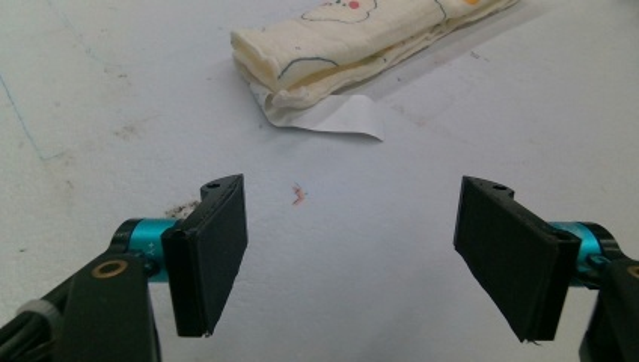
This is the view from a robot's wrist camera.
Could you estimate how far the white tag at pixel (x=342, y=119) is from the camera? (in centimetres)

19.7 cm

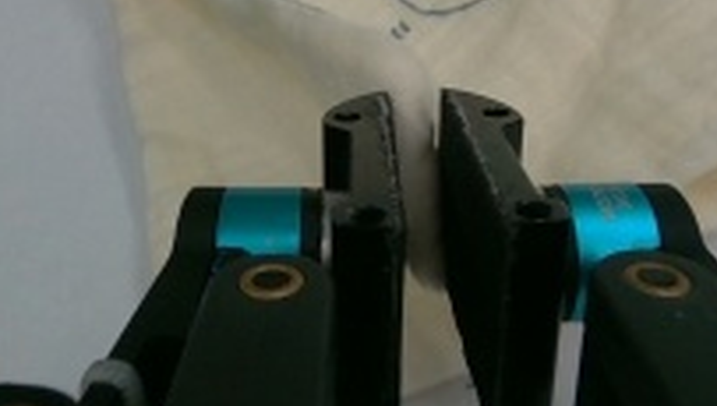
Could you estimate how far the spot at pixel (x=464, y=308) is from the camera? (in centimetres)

9.5 cm

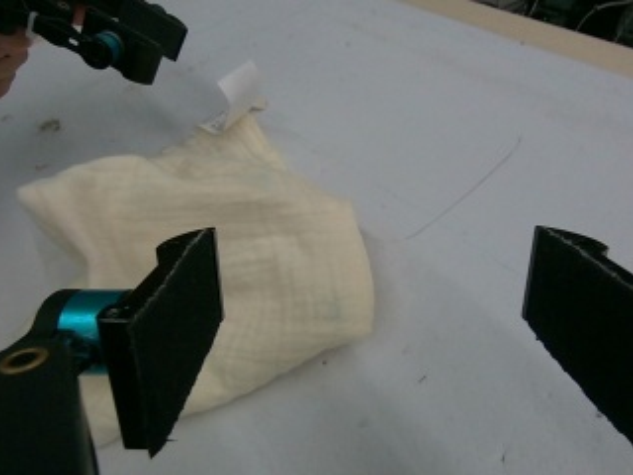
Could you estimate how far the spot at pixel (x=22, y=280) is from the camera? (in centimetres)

25.2 cm

